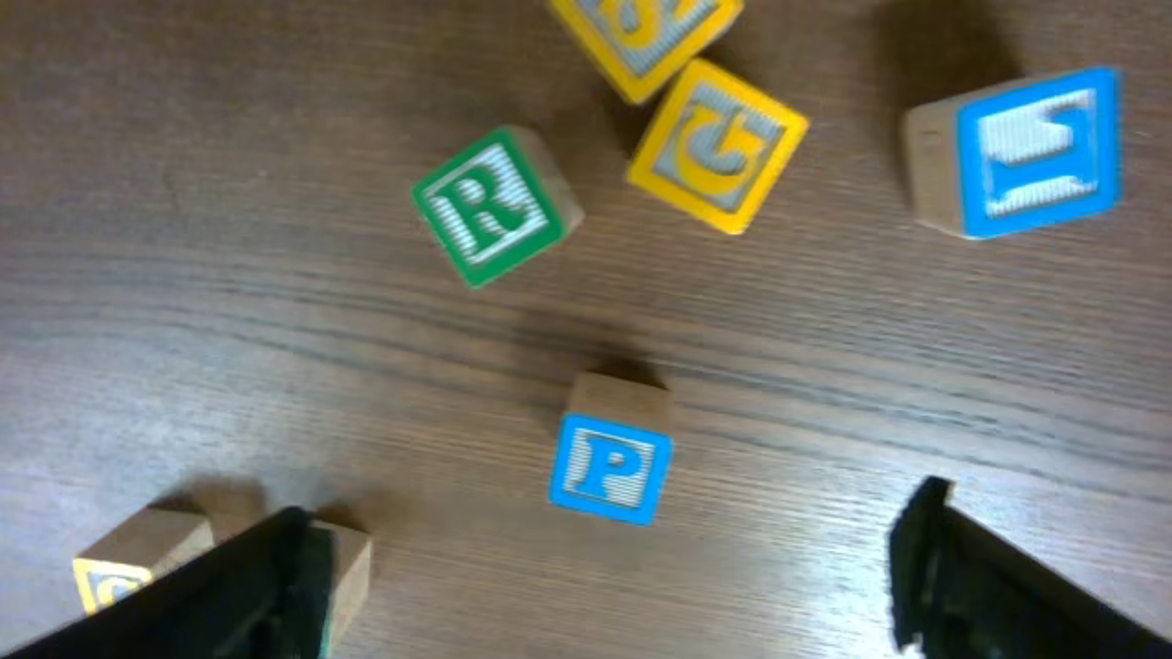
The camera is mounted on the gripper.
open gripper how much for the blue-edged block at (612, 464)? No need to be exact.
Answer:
30 millimeters
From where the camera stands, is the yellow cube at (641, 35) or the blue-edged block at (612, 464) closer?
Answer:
The yellow cube
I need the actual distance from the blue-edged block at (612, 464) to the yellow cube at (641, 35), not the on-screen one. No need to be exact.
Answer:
109 millimeters
